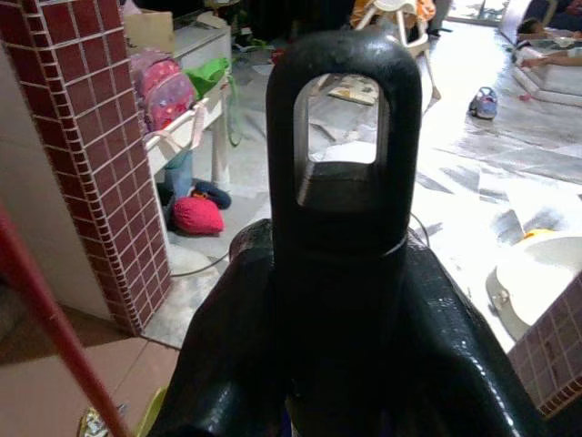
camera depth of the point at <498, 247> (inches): 48.9
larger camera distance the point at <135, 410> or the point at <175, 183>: point at <175, 183>
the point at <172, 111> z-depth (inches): 35.9
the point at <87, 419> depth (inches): 30.3
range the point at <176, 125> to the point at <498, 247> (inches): 43.1
